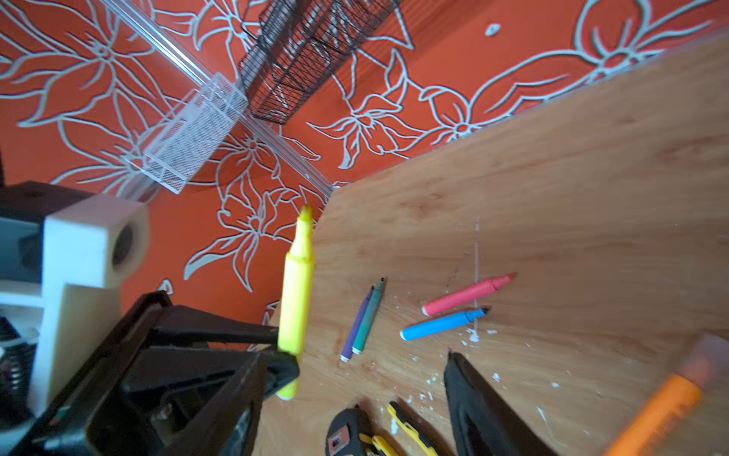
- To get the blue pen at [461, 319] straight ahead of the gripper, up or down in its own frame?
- Down.
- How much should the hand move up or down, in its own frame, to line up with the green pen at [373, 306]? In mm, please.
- Down by 229 mm.
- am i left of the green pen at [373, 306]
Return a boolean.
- True
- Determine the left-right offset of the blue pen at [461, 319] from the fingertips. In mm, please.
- Right by 132 mm.
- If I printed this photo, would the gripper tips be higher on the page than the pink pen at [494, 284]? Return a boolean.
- False.
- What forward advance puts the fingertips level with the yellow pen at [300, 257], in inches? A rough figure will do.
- 2 in.
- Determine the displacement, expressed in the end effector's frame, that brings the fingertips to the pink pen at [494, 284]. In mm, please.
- Right by 170 mm, then down by 114 mm, then forward by 178 mm.
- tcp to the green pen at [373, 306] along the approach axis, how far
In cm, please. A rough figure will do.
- 26 cm.
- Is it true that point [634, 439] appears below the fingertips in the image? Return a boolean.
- True.
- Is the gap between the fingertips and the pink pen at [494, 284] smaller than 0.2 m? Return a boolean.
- False
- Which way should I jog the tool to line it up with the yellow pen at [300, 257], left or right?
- Left.
